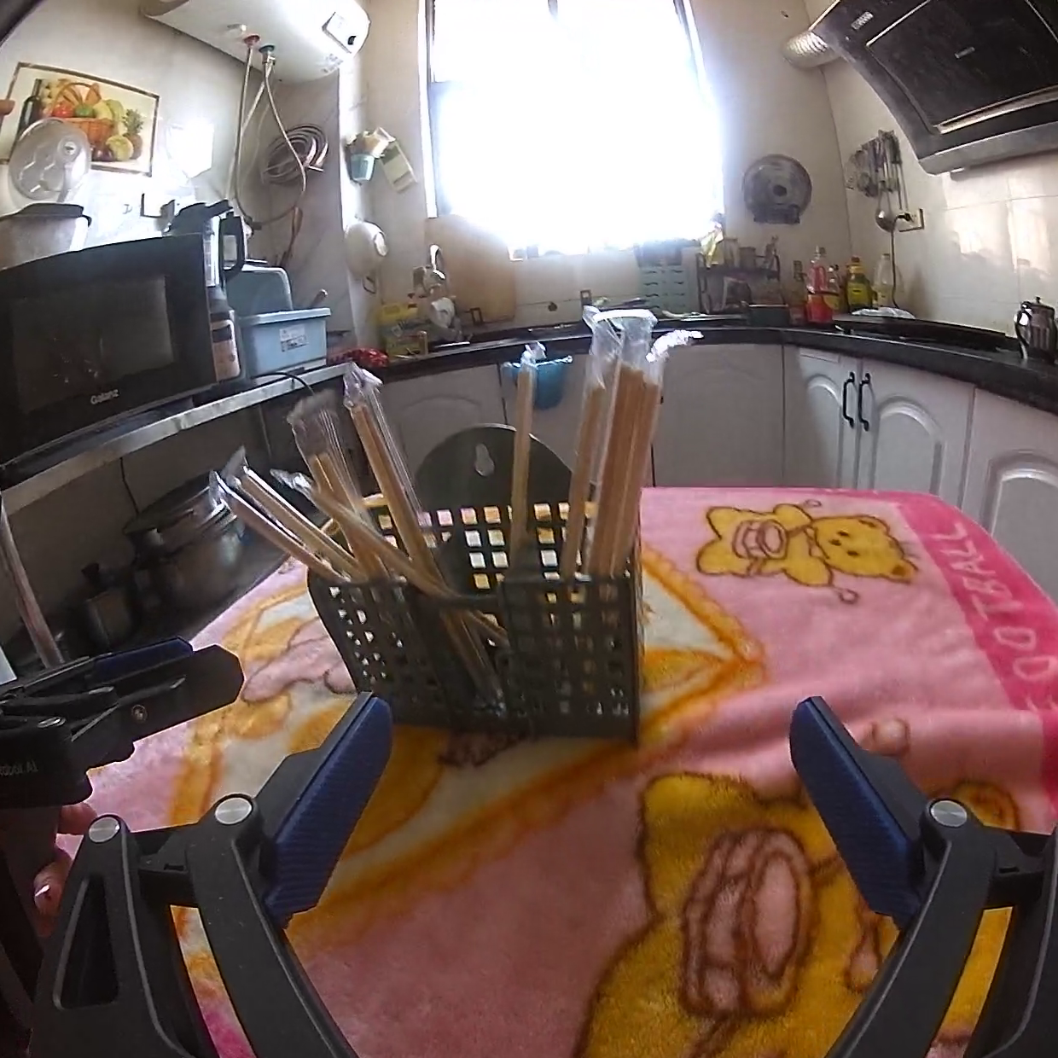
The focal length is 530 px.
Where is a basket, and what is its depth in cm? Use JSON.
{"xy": [569, 664], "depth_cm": 25.8}
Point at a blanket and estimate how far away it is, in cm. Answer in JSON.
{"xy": [541, 922], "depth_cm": 18.1}
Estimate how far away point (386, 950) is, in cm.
16.5
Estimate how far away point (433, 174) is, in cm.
160.2
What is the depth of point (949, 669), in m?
0.284
